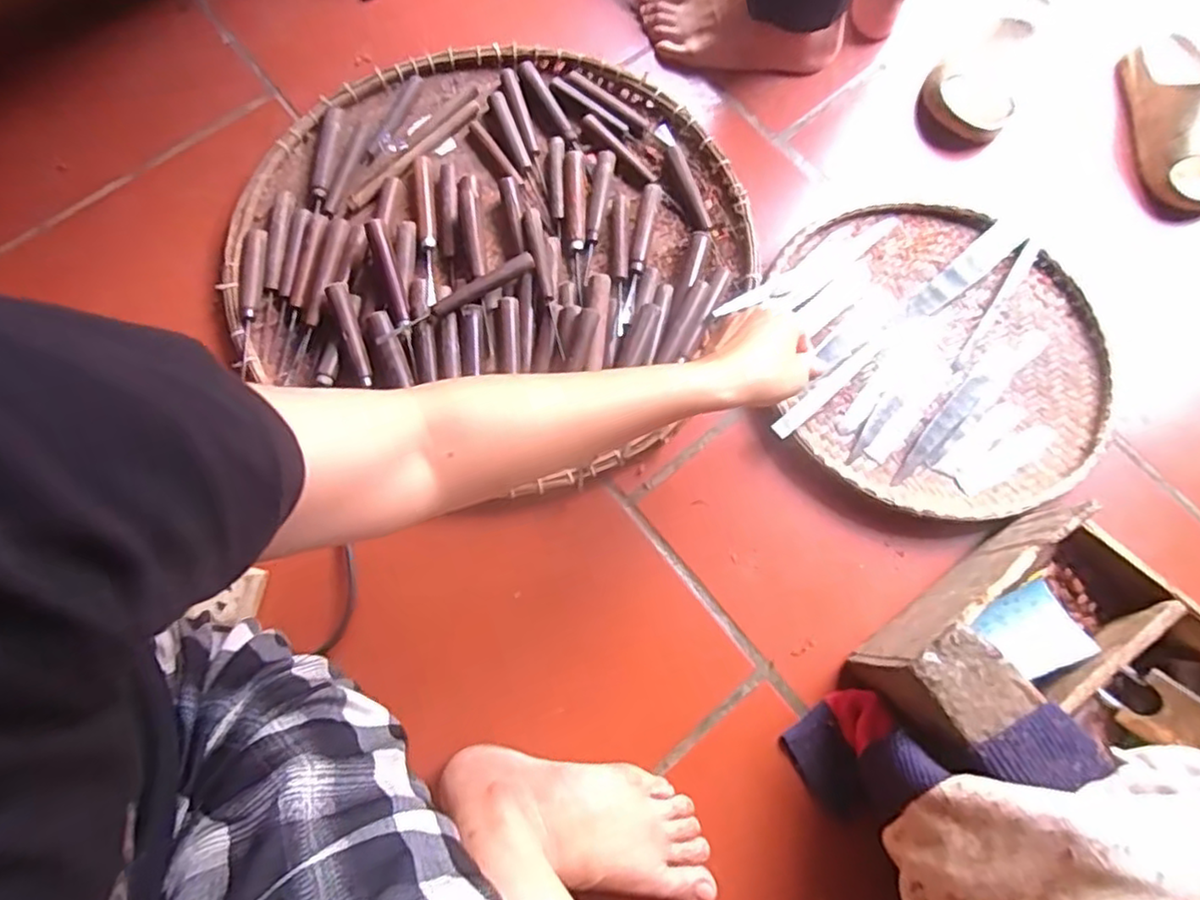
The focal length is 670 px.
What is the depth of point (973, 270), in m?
0.697
